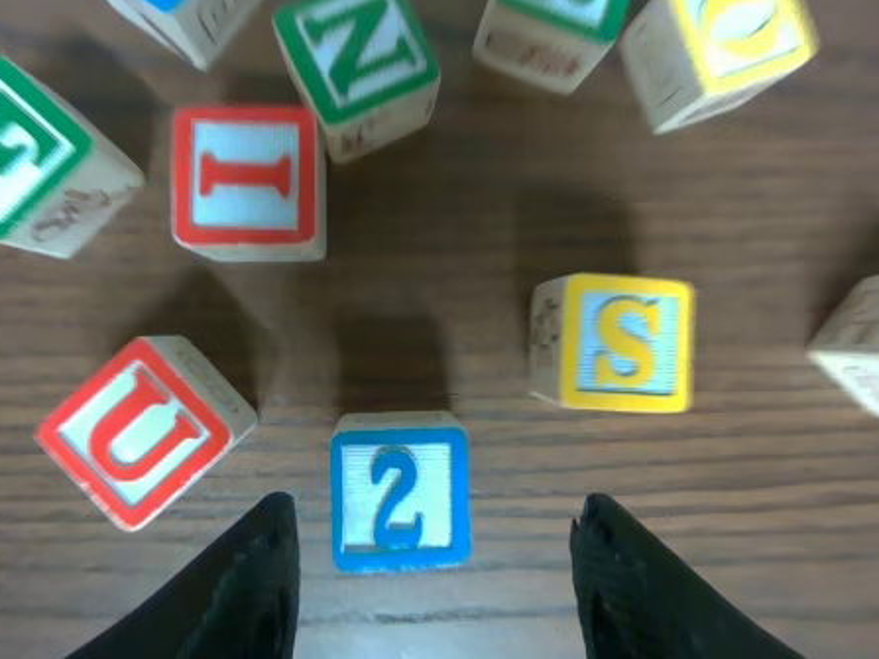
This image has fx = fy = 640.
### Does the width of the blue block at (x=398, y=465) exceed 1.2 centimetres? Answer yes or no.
yes

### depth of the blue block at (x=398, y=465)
I'd estimate 13.7 centimetres.

